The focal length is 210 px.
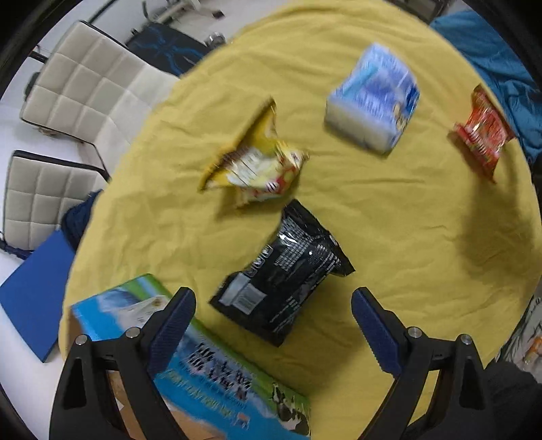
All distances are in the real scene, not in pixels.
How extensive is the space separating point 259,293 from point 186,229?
82 millimetres

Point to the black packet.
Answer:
(283,272)

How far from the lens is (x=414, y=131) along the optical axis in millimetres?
134

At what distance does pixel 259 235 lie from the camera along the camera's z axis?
0.539 ft

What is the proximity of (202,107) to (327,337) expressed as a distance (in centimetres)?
23.9

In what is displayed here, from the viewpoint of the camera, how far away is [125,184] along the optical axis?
168 mm

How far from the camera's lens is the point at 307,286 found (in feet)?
0.486

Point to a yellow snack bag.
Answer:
[256, 162]

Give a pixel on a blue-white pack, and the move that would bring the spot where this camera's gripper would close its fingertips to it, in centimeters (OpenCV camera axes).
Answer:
[373, 100], offset (7.3, -12.5, -1.7)

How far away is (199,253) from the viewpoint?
0.171 m

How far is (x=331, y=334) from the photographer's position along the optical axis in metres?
0.161

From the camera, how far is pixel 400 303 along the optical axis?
14.8cm

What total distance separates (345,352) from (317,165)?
17.1 cm

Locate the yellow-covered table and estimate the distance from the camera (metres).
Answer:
(423, 217), 0.146 metres

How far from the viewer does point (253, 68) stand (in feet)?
0.490

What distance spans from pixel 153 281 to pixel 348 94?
240 millimetres

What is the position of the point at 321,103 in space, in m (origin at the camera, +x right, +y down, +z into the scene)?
(0.042, -0.103, 0.145)

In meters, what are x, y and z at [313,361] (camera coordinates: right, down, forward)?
(0.041, 0.129, 0.166)

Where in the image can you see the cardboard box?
(217, 369)
